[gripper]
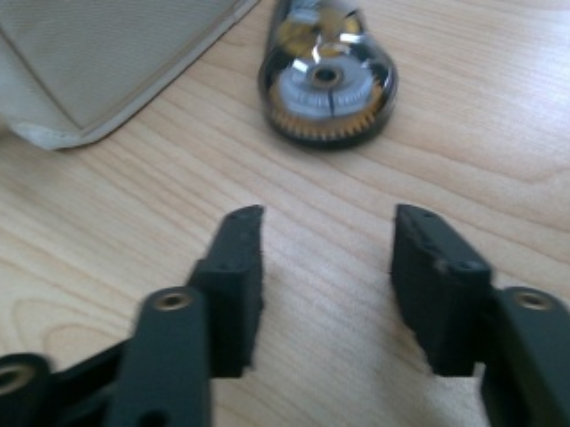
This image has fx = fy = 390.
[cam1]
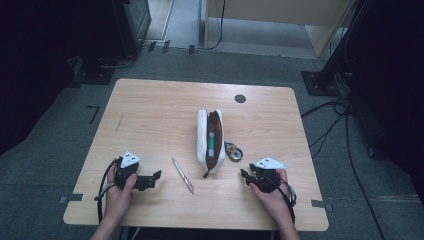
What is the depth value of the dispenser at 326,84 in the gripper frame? 12.5 centimetres.
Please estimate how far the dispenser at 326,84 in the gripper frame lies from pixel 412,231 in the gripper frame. 6.4 centimetres.
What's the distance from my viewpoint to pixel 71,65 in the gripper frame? 11.9 centimetres.
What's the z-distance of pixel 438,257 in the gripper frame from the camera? 7.1 centimetres.
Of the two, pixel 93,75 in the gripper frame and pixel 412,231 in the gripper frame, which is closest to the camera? Pixel 412,231 in the gripper frame.
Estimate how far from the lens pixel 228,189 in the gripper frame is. 13.1 centimetres.
